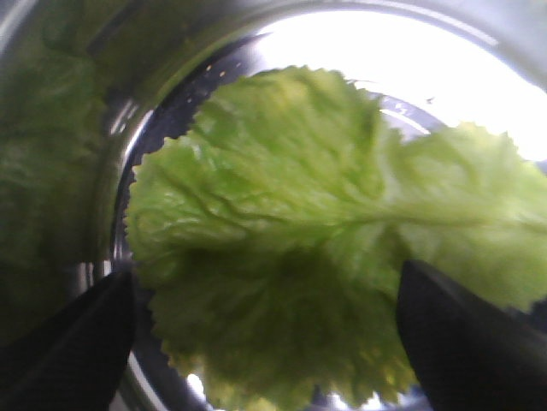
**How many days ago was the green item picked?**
Can't tell from the photo

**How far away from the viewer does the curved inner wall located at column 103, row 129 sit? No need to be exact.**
16 cm

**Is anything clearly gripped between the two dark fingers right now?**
No, nothing clearly gripped

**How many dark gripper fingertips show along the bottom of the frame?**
Two

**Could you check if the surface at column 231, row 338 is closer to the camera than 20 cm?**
yes

